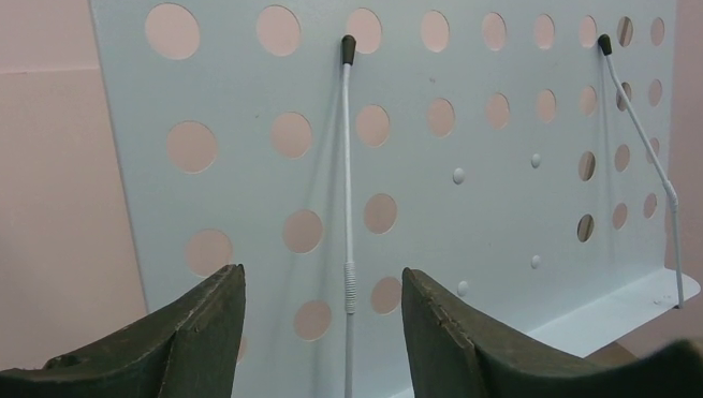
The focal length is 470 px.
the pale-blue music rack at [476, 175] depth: 0.258 m
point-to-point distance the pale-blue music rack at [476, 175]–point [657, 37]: 0.201 m
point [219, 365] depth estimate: 0.112 m
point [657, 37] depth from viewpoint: 0.344 m
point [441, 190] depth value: 0.245 m
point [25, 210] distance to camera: 0.603 m
